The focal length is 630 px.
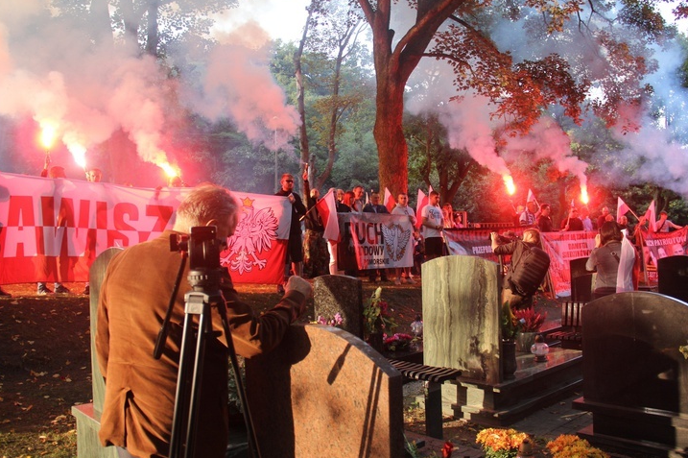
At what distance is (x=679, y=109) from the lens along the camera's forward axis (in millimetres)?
41714

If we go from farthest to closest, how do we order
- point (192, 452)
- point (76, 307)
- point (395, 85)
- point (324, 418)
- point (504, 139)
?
point (504, 139)
point (395, 85)
point (76, 307)
point (324, 418)
point (192, 452)

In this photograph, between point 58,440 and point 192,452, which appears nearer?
point 192,452

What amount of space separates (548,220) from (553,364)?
405 inches

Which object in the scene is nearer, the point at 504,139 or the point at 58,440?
the point at 58,440

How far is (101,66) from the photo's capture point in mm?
24536

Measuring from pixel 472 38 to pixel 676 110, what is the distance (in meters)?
29.1

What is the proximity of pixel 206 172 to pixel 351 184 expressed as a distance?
39.1ft

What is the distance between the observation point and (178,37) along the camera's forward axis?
37.4 metres

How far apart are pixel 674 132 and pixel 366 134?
25.3m

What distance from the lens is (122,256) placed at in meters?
2.78

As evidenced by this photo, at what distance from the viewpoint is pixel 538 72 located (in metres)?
18.7

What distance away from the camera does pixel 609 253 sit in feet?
31.4

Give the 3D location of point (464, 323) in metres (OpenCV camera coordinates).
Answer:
(1.37, 1.07, 7.15)

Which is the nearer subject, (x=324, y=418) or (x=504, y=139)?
(x=324, y=418)

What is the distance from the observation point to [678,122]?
42.1 metres

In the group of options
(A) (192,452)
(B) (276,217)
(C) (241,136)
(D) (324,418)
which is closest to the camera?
(A) (192,452)

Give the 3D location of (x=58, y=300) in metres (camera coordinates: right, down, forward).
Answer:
(-4.01, 0.99, 8.86)

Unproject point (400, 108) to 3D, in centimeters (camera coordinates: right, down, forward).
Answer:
(156, -330, 1728)

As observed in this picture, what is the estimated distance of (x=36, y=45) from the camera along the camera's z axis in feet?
93.7

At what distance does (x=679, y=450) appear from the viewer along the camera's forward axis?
5375mm

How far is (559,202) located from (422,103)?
14.2 metres

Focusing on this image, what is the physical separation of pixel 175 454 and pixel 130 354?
491mm
